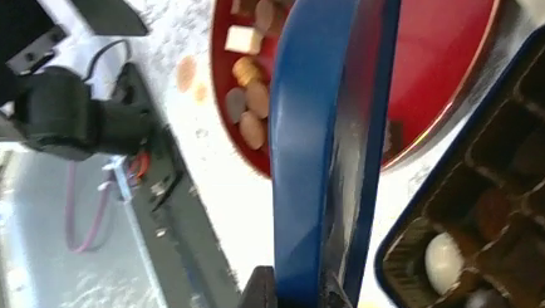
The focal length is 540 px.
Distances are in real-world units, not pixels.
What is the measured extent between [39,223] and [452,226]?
77.6 cm

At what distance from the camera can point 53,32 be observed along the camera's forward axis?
0.363m

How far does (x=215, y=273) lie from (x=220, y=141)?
13.4 cm

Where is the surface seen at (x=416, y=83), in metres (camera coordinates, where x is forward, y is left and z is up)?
(0.388, -0.103, 0.049)

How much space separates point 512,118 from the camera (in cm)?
29.5

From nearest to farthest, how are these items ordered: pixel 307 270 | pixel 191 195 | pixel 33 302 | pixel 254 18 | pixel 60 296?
pixel 307 270, pixel 254 18, pixel 191 195, pixel 60 296, pixel 33 302

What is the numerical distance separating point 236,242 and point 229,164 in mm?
78

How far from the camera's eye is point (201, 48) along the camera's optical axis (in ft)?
2.002

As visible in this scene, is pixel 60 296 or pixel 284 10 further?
pixel 60 296

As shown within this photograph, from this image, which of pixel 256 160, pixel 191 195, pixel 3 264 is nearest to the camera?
pixel 256 160

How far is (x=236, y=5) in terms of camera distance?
53.1cm

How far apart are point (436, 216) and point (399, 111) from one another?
100mm

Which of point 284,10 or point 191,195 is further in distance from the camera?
point 191,195

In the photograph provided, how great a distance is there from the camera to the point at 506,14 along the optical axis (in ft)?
1.144

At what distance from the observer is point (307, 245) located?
3.99 inches

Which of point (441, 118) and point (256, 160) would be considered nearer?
point (441, 118)

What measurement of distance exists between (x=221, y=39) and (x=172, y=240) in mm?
225

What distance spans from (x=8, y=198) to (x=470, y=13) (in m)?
0.944

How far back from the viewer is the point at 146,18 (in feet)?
2.346

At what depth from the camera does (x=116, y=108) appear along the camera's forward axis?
2.086 ft

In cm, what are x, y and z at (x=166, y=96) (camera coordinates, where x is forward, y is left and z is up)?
(65.5, 12.3, 6.6)

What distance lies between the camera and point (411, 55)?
39.6 cm

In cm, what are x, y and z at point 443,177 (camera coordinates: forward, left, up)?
(31.2, -10.0, -1.4)
